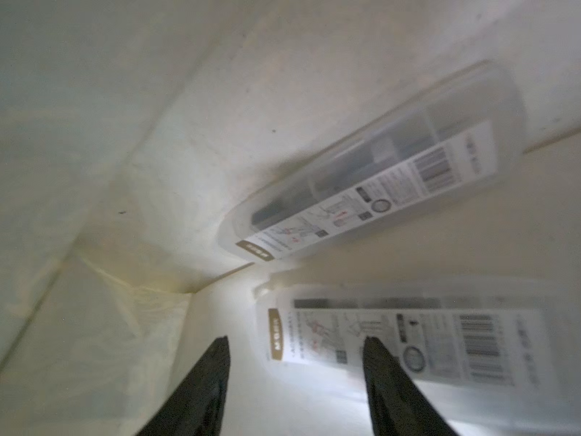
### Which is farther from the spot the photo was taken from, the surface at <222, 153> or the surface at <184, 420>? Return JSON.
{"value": "surface at <222, 153>"}

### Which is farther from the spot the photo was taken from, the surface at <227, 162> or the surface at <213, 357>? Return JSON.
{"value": "surface at <227, 162>"}

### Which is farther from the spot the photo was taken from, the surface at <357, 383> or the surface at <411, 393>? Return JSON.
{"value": "surface at <357, 383>"}

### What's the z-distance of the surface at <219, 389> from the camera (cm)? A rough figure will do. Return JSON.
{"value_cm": 9}

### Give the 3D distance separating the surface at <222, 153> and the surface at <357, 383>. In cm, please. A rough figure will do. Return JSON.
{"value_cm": 12}

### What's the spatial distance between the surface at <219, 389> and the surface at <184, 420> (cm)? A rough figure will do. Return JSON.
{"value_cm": 3}

